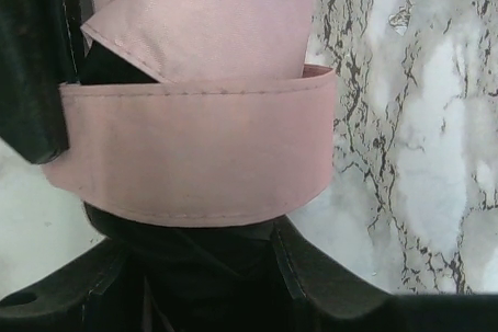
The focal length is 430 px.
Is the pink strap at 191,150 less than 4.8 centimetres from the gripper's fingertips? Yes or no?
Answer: No.
